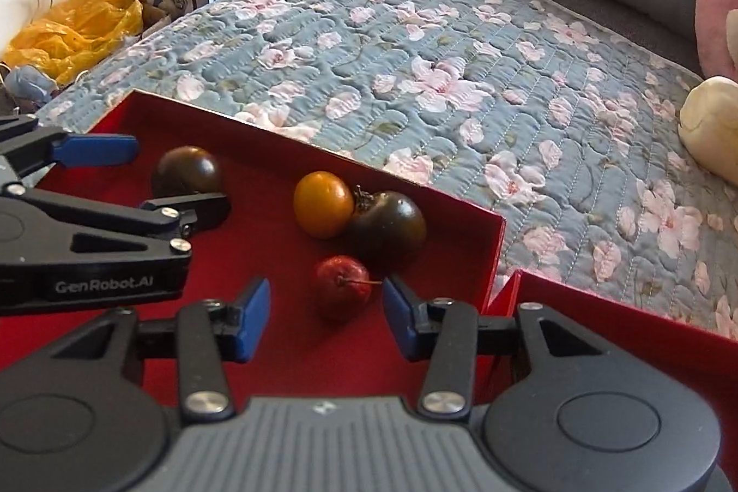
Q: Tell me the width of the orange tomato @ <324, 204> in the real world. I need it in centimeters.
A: 3.3 centimeters
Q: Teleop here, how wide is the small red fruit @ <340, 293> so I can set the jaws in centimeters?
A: 2.6 centimeters
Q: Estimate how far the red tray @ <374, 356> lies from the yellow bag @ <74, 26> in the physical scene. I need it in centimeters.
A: 111.9 centimeters
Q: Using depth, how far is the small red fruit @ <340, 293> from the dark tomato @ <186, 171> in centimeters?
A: 9.9 centimeters
